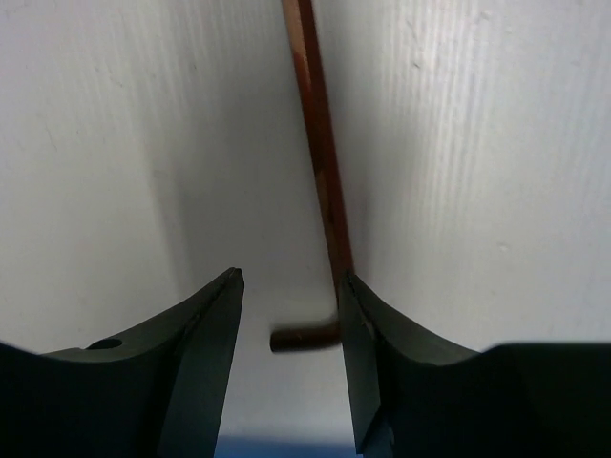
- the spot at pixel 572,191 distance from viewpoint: 0.145 m
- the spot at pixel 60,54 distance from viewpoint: 0.148 m
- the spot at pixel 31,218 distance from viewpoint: 0.182 m
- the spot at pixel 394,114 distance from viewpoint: 0.142 m
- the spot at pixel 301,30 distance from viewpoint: 0.132 m
